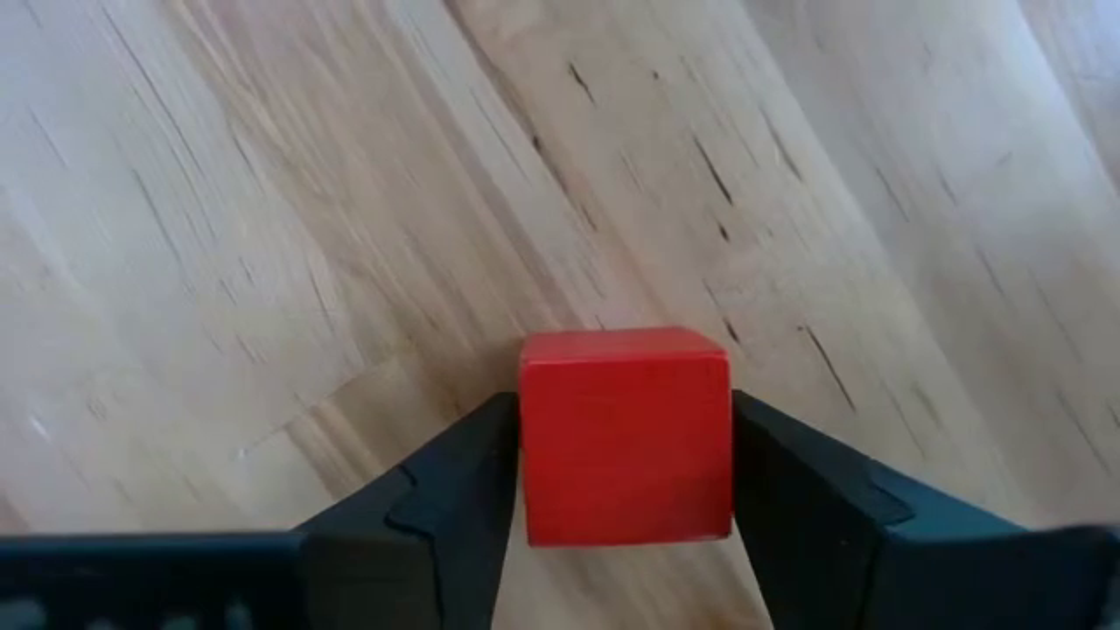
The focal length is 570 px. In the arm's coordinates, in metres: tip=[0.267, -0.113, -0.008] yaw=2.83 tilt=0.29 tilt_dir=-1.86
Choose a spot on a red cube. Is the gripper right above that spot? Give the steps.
Red cube: at (625, 434)
Going straight down, the gripper lands at: (625, 414)
Error right in the picture ≈ -0.002 m
Error up in the picture ≈ 0.003 m
Picture right, in the arm's axes = (cos(yaw), sin(yaw)) = (cos(2.83), sin(2.83)) = (-0.952, 0.307)
Picture up, in the arm's axes = (-sin(yaw), cos(yaw)) = (-0.307, -0.952)
Move = error right × picture right + error up × picture up = -0.002 × (-0.952, 0.307) + 0.003 × (-0.307, -0.952) = (0.001, -0.003) m
Target = tip + move = (0.267, -0.113) + (0.001, -0.003) = (0.268, -0.116) m
Distance to move = √(0.001² + (-0.003)²) = 0.003 m
Lined up (within 0.02 m)? 0.003 < 0.02, so yes
